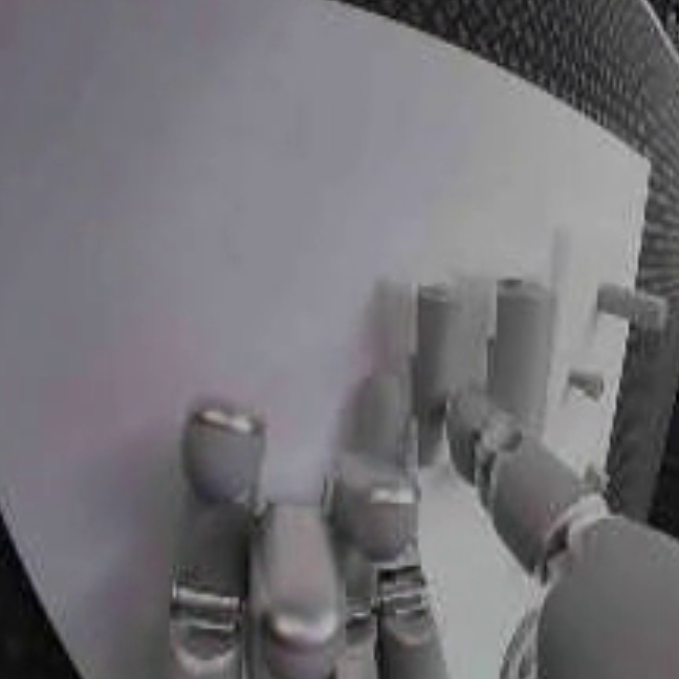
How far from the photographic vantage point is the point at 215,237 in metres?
0.105

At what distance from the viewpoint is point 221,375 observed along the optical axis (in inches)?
4.33

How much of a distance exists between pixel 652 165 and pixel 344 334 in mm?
318

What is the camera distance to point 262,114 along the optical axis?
0.354ft

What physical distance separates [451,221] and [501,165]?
0.036m

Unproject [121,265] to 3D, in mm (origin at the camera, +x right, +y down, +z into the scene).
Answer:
(-49, -15, 93)

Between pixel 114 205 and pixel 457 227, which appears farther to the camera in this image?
pixel 457 227

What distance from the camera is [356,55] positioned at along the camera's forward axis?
0.395ft

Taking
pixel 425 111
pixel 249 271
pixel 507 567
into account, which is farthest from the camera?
pixel 507 567

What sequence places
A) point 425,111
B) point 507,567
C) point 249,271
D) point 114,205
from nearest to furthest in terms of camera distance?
1. point 114,205
2. point 249,271
3. point 425,111
4. point 507,567

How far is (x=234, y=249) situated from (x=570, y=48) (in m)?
0.195

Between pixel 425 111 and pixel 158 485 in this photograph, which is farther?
pixel 425 111

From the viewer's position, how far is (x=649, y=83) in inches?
10.36

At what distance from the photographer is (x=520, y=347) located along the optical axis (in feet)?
0.474

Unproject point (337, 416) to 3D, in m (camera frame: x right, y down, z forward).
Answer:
(-0.001, 0.019, 0.134)

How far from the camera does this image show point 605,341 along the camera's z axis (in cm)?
26.3

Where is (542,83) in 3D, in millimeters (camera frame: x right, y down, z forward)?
(87, -105, 181)

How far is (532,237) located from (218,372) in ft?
0.483

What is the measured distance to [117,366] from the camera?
0.309 ft

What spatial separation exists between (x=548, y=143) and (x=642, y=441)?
40.1 cm

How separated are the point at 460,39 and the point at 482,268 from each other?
0.239ft

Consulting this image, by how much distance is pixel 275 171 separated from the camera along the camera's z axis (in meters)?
0.112

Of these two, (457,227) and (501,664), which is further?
(501,664)
